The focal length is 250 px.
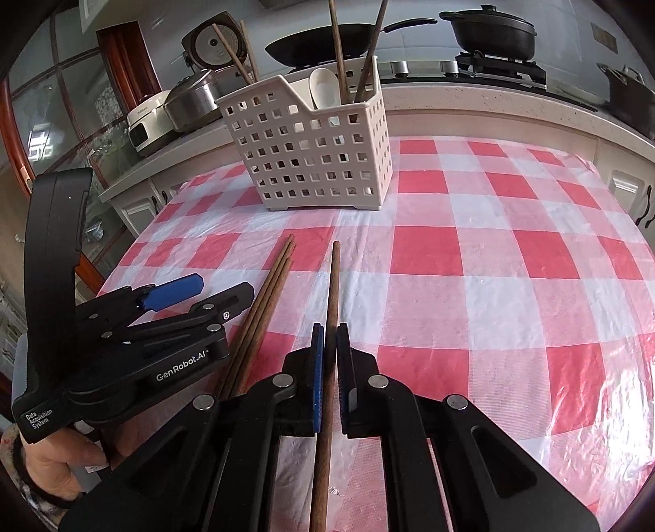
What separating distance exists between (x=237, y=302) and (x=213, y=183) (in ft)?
1.265

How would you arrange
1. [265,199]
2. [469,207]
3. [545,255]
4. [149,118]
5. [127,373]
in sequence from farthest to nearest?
[149,118] > [265,199] > [469,207] > [545,255] > [127,373]

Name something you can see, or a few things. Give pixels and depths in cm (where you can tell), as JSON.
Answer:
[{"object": "counter", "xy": [491, 106], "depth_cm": 26.9}, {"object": "single chopstick", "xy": [333, 286]}, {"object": "basket", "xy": [311, 163], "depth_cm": 22.7}]

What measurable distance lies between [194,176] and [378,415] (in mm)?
667

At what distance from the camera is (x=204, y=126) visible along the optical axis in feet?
2.116

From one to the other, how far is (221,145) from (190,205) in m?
0.152

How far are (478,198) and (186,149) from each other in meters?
0.578

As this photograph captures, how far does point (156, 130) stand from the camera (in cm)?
68.7

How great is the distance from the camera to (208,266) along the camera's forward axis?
0.251 meters

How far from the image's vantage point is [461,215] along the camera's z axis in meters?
0.211

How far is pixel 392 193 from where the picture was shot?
10.23 inches

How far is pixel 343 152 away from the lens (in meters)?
0.205

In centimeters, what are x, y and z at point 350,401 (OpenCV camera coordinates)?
(0.7, 4.1, 7.2)

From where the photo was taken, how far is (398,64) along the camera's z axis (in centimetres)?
34.6

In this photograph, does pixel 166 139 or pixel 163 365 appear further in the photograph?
pixel 166 139

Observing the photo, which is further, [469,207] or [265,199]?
[265,199]

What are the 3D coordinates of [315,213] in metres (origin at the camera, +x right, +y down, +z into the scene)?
(-0.015, -0.060, 0.265)

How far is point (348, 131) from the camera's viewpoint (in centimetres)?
18.8
